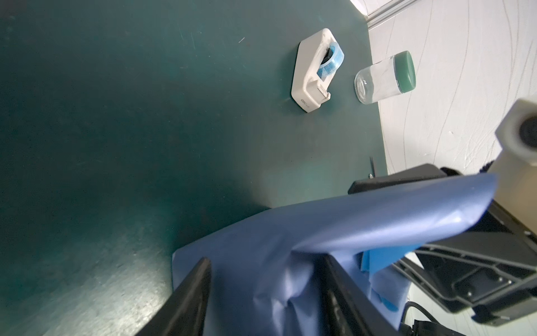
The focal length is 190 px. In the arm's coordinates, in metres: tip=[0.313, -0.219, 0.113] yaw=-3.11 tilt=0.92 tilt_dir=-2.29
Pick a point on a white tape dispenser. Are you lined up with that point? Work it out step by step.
White tape dispenser: pixel (312, 73)
Where the gripper would land if lowered straight down: (263, 270)
Offset right in the picture ≈ 0.164 m
Offset up in the picture ≈ 0.204 m
Picture right, in the arm's axes = (cos(yaw), sin(yaw)) = (cos(-3.11), sin(-3.11)) = (-1.000, -0.032)
Picture up, in the arm's axes = (-sin(yaw), cos(yaw)) = (0.032, -1.000)
Move = offset right * picture right + offset up * picture up = 0.164 * (-1.000, -0.032) + 0.204 * (0.032, -1.000) = (-0.157, -0.209) m
Target = tip + move = (0.313, -0.219) + (-0.157, -0.209) = (0.156, -0.428) m
Distance to move = sqrt((-0.157)^2 + (-0.209)^2) = 0.261 m
Lined up (within 0.02 m)? 0.261 >= 0.02, so no
